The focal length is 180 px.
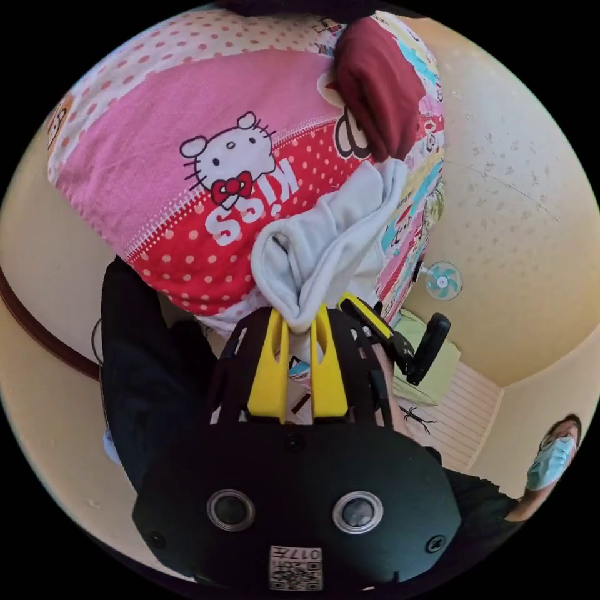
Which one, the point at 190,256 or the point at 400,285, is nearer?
the point at 190,256

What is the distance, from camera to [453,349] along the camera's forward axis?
2.102 metres

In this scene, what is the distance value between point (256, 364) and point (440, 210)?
155.6 centimetres

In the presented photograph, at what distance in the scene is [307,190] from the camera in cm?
18.8

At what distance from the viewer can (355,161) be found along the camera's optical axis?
0.227 m

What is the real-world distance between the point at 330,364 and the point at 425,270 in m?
2.033

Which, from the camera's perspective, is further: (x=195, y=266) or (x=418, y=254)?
(x=418, y=254)

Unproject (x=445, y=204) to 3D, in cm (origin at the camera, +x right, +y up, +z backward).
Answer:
(123.0, 86.9, -104.6)

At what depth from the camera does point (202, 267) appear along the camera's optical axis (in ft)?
0.475

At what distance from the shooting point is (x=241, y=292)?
0.185 m

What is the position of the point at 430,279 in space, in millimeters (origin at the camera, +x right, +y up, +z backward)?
(1283, 267, -1466)

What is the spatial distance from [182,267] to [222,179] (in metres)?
0.084

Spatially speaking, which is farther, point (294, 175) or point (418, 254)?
point (418, 254)

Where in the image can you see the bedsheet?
[187,112]

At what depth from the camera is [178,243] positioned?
12.0 cm

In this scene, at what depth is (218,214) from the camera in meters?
0.128

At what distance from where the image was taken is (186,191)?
0.333 ft

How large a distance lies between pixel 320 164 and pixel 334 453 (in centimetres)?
26.6
